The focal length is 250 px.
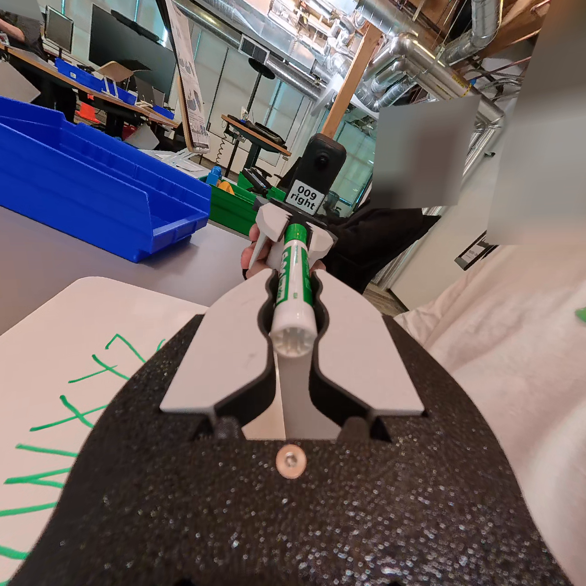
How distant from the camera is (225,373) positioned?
7.1 centimetres

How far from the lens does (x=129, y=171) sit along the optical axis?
46.3cm

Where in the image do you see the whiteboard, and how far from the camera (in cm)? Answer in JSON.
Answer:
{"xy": [95, 317], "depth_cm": 23.4}

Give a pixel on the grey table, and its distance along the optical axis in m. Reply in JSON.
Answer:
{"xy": [63, 247], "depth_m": 0.299}

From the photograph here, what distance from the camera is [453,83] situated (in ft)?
9.02

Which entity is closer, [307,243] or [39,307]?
[307,243]

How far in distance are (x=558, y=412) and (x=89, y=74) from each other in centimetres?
404.9

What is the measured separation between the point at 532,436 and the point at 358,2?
4.00 meters

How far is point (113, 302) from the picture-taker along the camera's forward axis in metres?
0.26

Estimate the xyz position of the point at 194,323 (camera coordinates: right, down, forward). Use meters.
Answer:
(-0.036, 0.011, 0.090)

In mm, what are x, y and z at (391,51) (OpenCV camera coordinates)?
(1086, -2670, 2721)

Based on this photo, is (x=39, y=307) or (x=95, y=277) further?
(x=95, y=277)

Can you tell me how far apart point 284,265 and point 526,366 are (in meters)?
0.28

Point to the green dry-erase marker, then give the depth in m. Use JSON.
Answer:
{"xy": [293, 285], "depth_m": 0.110}

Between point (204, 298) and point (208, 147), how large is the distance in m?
1.12

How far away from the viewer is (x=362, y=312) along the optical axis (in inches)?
3.74

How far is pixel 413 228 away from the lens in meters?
0.89

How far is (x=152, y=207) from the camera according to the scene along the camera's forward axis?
0.48 metres

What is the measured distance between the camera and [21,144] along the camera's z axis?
0.882ft

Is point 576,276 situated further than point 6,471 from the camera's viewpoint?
Yes
